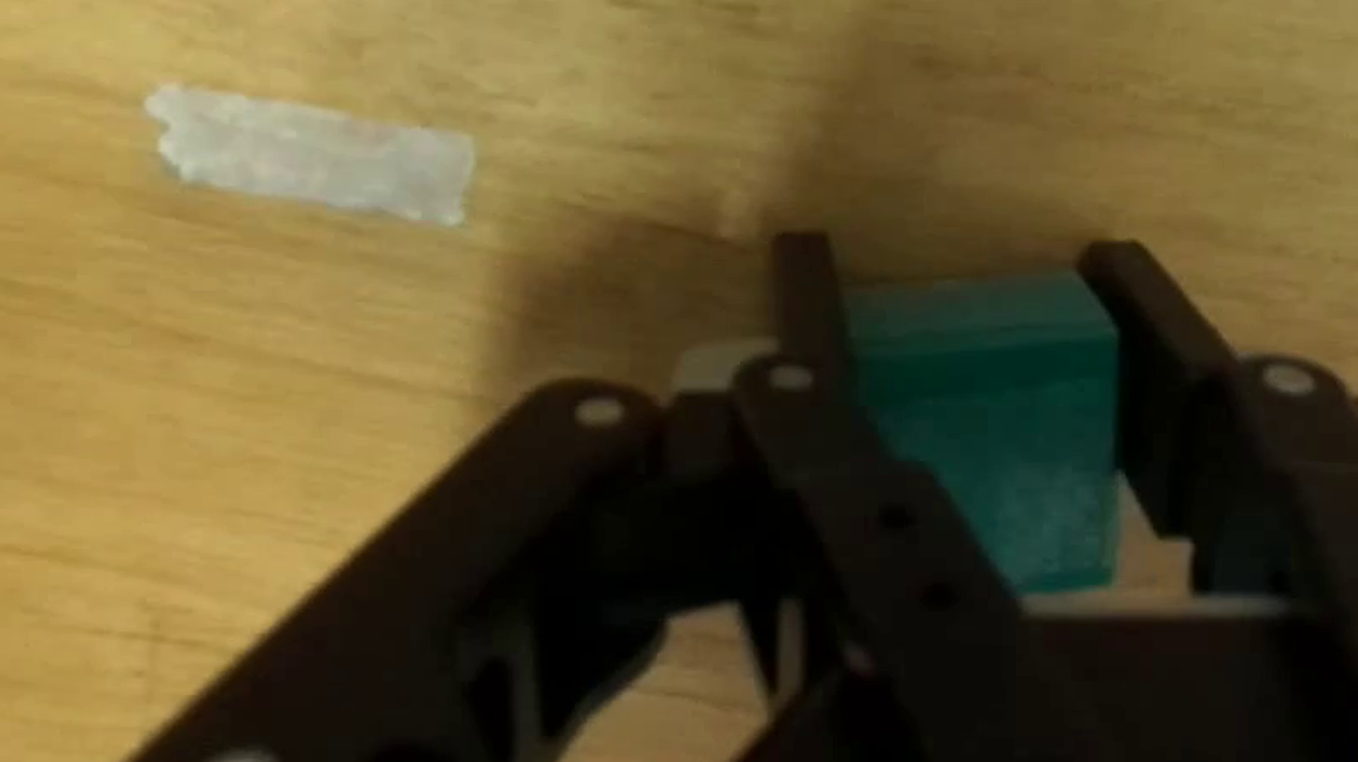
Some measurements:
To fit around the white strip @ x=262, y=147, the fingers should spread 0.5 inches.
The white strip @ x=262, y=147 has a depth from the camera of 6.3 inches.
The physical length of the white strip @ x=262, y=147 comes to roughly 1.5 inches.
